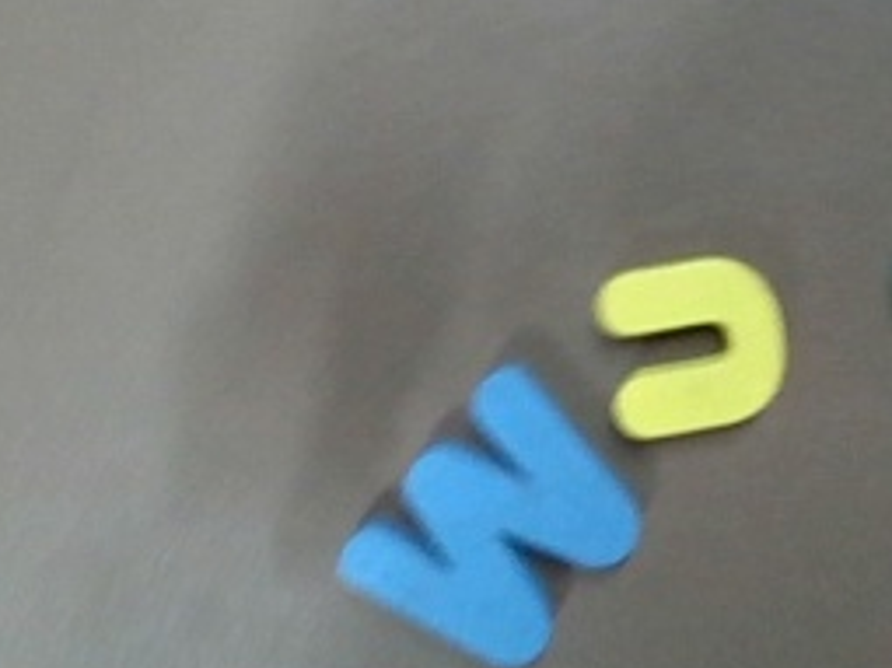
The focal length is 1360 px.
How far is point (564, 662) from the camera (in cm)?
20.2
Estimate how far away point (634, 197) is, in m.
0.194
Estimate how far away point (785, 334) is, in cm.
19.6
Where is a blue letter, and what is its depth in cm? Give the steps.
Location: (456, 575)
Edges: (422, 625), (583, 437)
Span in the image = sqrt((583 - 422)^2 + (625 - 437)^2) = 248 px
Real span: about 3.6 cm
Distance = focal length * real span / span in the image = 1360 * 3.6 / 248 = 19.7 cm
